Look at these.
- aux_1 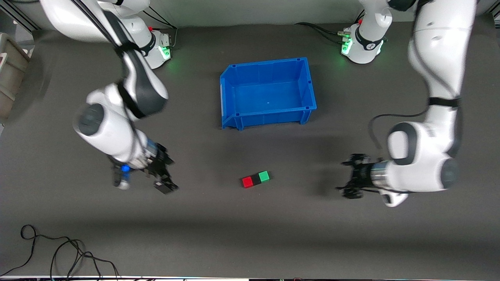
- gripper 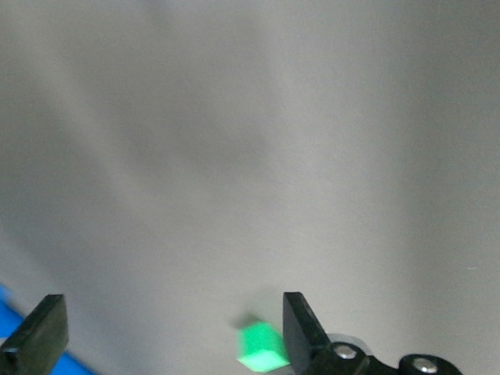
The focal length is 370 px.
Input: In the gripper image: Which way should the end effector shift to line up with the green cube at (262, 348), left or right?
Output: Right
